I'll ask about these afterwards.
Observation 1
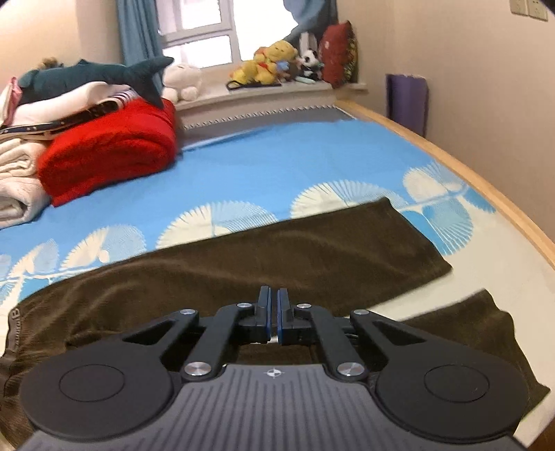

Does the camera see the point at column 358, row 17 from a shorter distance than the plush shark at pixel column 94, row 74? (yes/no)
No.
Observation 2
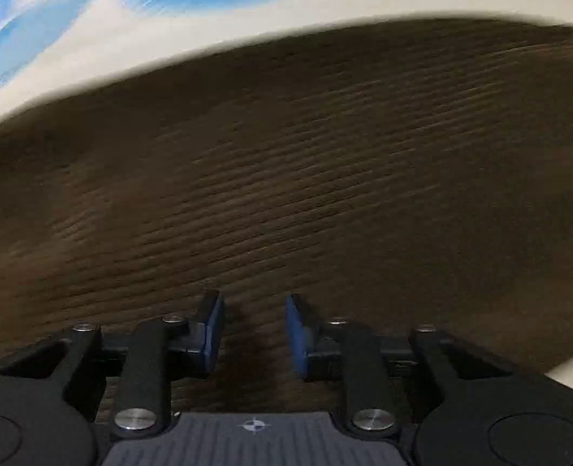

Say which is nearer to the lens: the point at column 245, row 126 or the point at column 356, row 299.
The point at column 356, row 299, by the look of it.
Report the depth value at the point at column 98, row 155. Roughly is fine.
Roughly 191 mm from the viewpoint.
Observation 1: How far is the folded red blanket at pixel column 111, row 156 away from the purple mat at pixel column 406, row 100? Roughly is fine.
About 1262 mm.
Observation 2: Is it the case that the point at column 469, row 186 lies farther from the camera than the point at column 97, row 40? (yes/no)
No.
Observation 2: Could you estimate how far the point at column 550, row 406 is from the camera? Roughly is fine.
Roughly 57 mm.
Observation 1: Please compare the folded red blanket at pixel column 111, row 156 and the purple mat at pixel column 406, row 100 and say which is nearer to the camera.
The folded red blanket is in front.
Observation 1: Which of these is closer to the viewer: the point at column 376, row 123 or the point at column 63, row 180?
I'd say the point at column 63, row 180.
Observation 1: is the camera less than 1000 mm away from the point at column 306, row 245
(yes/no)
Yes.
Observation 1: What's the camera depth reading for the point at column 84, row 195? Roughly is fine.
Roughly 793 mm.
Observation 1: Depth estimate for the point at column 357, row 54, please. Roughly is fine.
The depth is 1085 mm.
